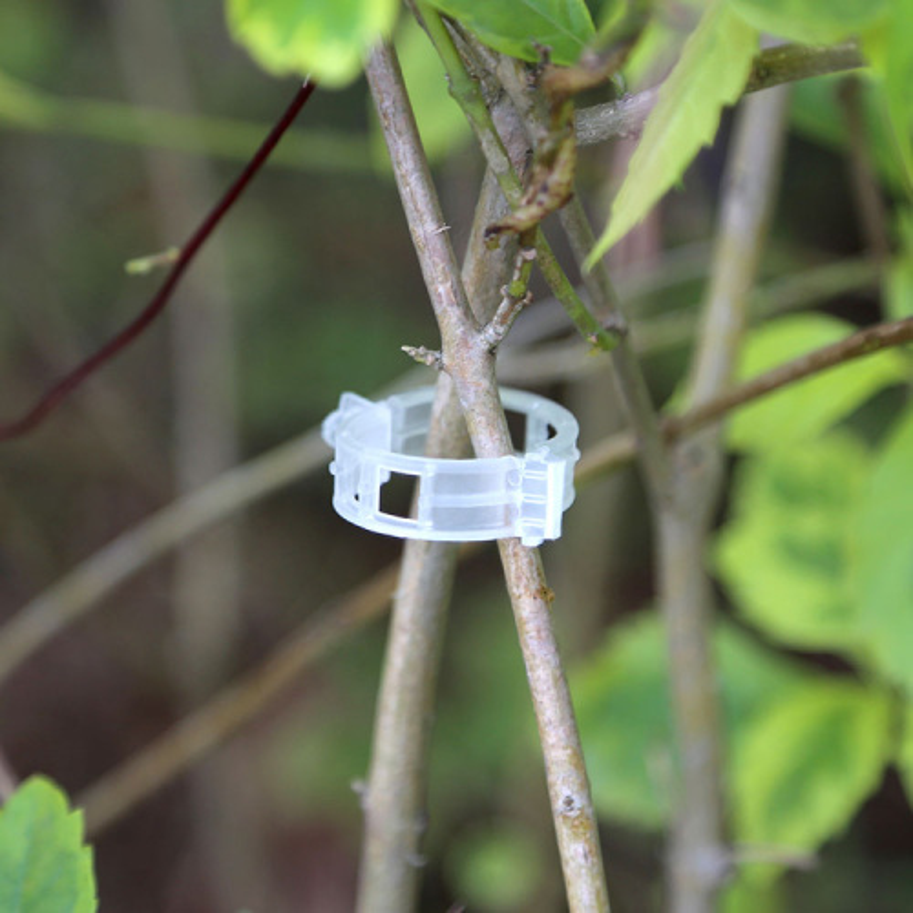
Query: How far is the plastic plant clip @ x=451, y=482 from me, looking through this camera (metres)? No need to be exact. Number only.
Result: 0.16
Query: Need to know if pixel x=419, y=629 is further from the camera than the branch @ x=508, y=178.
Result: yes
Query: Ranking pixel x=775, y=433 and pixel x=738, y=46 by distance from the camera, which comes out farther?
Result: pixel x=775, y=433
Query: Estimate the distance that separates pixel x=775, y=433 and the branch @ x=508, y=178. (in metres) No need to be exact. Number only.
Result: 0.10
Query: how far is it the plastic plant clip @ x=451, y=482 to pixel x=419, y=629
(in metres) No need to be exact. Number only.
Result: 0.02
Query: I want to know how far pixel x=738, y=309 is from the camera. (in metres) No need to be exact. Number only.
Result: 0.23
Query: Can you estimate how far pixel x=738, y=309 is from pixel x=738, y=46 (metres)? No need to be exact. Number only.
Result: 0.09
